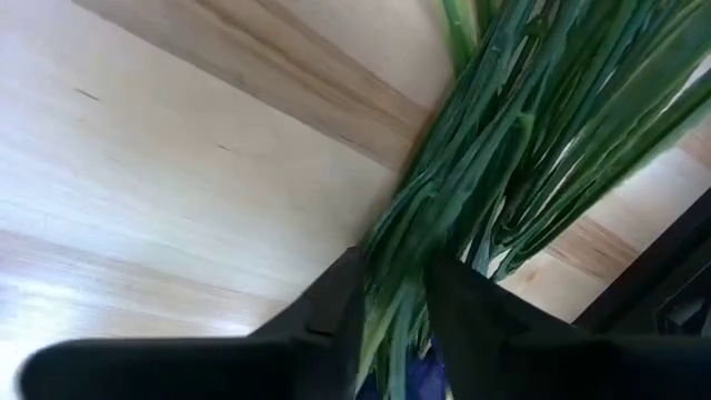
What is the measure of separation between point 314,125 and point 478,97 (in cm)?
4.1

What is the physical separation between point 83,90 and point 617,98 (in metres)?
0.13

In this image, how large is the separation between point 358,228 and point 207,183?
0.04 m

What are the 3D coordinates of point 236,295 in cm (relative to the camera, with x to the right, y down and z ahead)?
(-3.8, 2.9, 10.9)

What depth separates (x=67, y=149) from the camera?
0.247 feet

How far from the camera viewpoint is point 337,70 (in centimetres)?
8.4

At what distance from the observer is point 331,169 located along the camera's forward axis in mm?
97

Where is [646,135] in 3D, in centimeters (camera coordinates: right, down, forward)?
(8.2, -1.9, 10.2)

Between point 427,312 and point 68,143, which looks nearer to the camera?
point 68,143

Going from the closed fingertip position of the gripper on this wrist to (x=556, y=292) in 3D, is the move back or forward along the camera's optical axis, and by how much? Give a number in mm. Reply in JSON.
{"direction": "forward", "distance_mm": 52}

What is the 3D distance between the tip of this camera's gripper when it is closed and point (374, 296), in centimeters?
1.2

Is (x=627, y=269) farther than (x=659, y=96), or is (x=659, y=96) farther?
(x=627, y=269)

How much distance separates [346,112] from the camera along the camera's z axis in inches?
3.54

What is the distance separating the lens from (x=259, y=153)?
0.291 feet

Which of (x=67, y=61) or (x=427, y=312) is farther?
(x=427, y=312)

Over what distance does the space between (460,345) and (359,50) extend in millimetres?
69

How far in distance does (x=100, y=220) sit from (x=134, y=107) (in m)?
0.03

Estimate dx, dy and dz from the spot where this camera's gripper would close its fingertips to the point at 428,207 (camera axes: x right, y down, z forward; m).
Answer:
(0.008, -0.017, -0.008)

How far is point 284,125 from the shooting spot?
8.7 centimetres

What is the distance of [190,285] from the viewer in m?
0.10

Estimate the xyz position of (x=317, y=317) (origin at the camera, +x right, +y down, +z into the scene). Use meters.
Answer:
(-0.008, 0.020, 0.063)

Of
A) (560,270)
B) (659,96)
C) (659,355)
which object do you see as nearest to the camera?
(659,355)

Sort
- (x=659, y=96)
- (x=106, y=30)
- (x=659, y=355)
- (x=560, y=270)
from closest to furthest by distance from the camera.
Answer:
1. (x=659, y=355)
2. (x=106, y=30)
3. (x=659, y=96)
4. (x=560, y=270)

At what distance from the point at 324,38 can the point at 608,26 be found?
0.223ft

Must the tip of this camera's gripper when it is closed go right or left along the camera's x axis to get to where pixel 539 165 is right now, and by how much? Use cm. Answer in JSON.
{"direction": "right", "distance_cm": 3.9}

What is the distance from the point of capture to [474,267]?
0.11 meters

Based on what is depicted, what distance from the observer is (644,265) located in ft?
0.53
